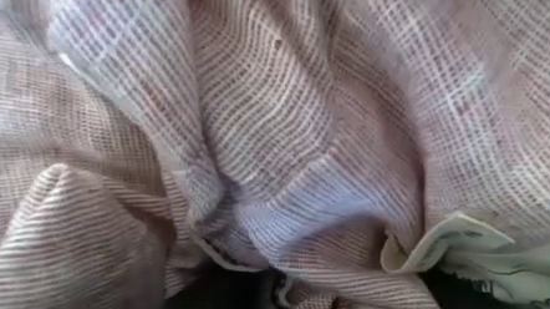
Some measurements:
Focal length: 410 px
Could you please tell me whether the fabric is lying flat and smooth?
No, it's crumpled.
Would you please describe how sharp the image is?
Rather soft and slightly blurry
fingers to the pink garment near 326,302 how far
Measure in cm. Roughly is fine. Answer in JSON.
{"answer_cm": 3}
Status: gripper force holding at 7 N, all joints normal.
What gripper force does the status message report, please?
7 N
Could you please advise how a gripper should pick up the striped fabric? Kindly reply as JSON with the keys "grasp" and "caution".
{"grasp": "pinch a raised fold gently and lift slowly", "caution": "avoid pulling on the pale tag or snagging the weave"}
